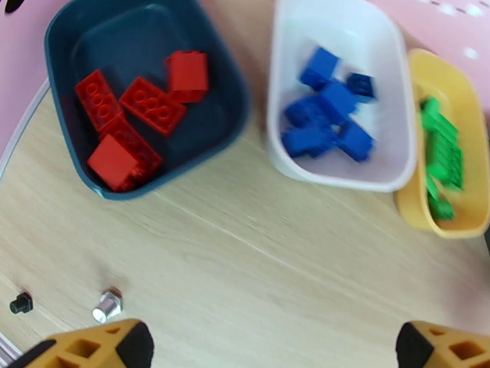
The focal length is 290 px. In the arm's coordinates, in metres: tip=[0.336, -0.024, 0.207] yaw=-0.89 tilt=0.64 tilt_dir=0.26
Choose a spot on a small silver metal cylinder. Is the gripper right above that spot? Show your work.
Small silver metal cylinder: pixel (107, 304)
Going straight down, the gripper lands at: (214, 267)
Error right in the picture ≈ -0.107 m
Error up in the picture ≈ -0.035 m
Picture right, in the arm's axes = (cos(yaw), sin(yaw)) = (cos(-0.89), sin(-0.89)) = (0.629, -0.777)
Picture up, in the arm's axes = (-sin(yaw), cos(yaw)) = (0.777, 0.629)
Move = error right × picture right + error up × picture up = -0.107 × (0.629, -0.777) + (-0.035) × (0.777, 0.629) = (-0.094, 0.061) m
New position = tip + move = (0.336, -0.024) + (-0.094, 0.061) = (0.242, 0.037) m
Length of the move = √((-0.094)² + 0.061²) = 0.112 m
Lined up (within 0.02 m)? 0.112 ≥ 0.02, so no
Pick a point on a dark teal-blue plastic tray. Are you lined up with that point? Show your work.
Dark teal-blue plastic tray: pixel (221, 64)
Going straight down, the gripper lands at: (214, 267)
Error right in the picture ≈ -0.006 m (as if seen from straight overhead; perspective puts the point's pixel right of the landing spot)
Error up in the picture ≈ 0.188 m
Picture right, in the arm's axes = (cos(yaw), sin(yaw)) = (cos(-0.89), sin(-0.89)) = (0.629, -0.777)
Picture up, in the arm's axes = (-sin(yaw), cos(yaw)) = (0.777, 0.629)
Move = error right × picture right + error up × picture up = -0.006 × (0.629, -0.777) + 0.188 × (0.777, 0.629) = (0.142, 0.123) m
New position = tip + move = (0.336, -0.024) + (0.142, 0.123) = (0.478, 0.099) m
Length of the move = √(0.142² + 0.123²) = 0.188 m
Lined up (within 0.02 m)? 0.188 ≥ 0.02, so no
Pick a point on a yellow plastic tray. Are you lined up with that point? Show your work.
Yellow plastic tray: pixel (477, 176)
Going straight down, the gripper lands at: (214, 267)
Error right in the picture ≈ 0.361 m
Error up in the picture ≈ 0.108 m
Picture right, in the arm's axes = (cos(yaw), sin(yaw)) = (cos(-0.89), sin(-0.89)) = (0.629, -0.777)
Picture up, in the arm's axes = (-sin(yaw), cos(yaw)) = (0.777, 0.629)
Move = error right × picture right + error up × picture up = 0.361 × (0.629, -0.777) + 0.108 × (0.777, 0.629) = (0.311, -0.213) m
New position = tip + move = (0.336, -0.024) + (0.311, -0.213) = (0.647, -0.237) m
Length of the move = √(0.311² + (-0.213)²) = 0.377 m
Lined up (within 0.02 m)? 0.377 ≥ 0.02, so no
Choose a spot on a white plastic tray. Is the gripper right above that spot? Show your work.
White plastic tray: pixel (381, 58)
Going straight down, the gripper lands at: (214, 267)
Error right in the picture ≈ 0.198 m
Error up in the picture ≈ 0.255 m
Picture right, in the arm's axes = (cos(yaw), sin(yaw)) = (cos(-0.89), sin(-0.89)) = (0.629, -0.777)
Picture up, in the arm's axes = (-sin(yaw), cos(yaw)) = (0.777, 0.629)
Move = error right × picture right + error up × picture up = 0.198 × (0.629, -0.777) + 0.255 × (0.777, 0.629) = (0.323, 0.007) m
New position = tip + move = (0.336, -0.024) + (0.323, 0.007) = (0.659, -0.017) m
Length of the move = √(0.323² + 0.007²) = 0.323 m
Lined up (within 0.02 m)? 0.323 ≥ 0.02, so no
